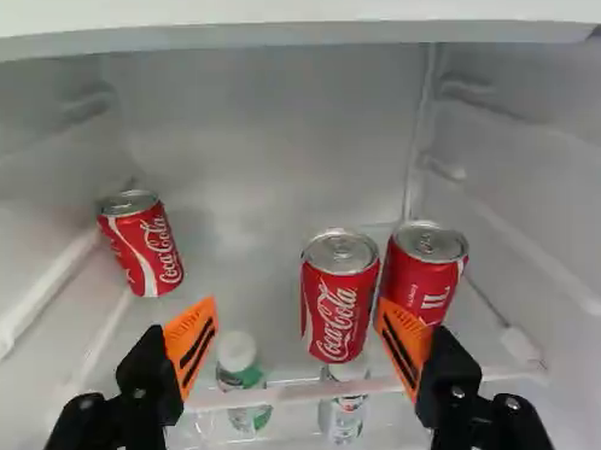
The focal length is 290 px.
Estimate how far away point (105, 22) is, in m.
0.093
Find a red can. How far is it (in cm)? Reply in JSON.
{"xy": [337, 298], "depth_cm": 19.9}
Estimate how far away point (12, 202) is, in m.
0.193
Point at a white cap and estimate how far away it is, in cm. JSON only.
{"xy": [235, 350], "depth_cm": 30.4}
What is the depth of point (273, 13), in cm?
9.5
